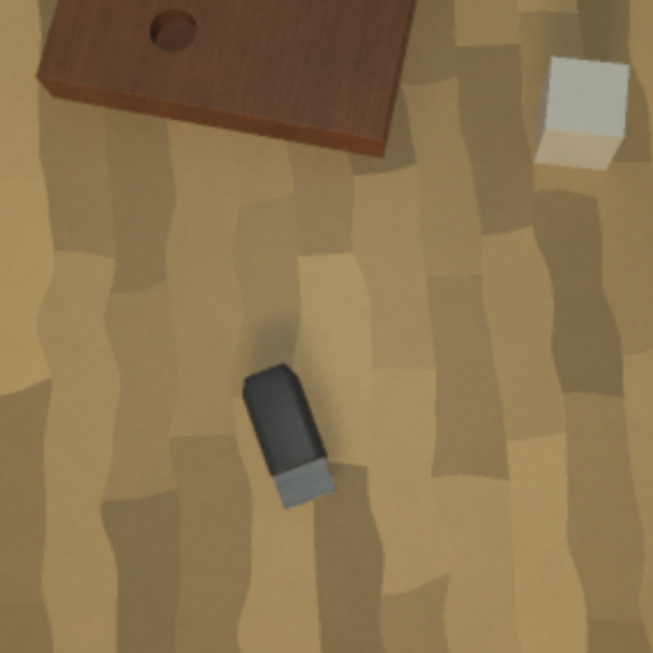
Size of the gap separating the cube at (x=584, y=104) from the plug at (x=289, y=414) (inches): 5.0 inches
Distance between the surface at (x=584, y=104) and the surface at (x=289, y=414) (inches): 6.2 inches
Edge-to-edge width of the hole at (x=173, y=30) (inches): 0.7 inches
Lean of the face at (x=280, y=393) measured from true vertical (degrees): 89 degrees
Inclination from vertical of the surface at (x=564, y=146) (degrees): 0 degrees
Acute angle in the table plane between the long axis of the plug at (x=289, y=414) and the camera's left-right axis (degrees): 70 degrees
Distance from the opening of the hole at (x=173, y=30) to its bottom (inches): 0.3 inches
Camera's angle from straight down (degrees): 14 degrees
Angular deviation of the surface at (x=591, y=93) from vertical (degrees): 90 degrees
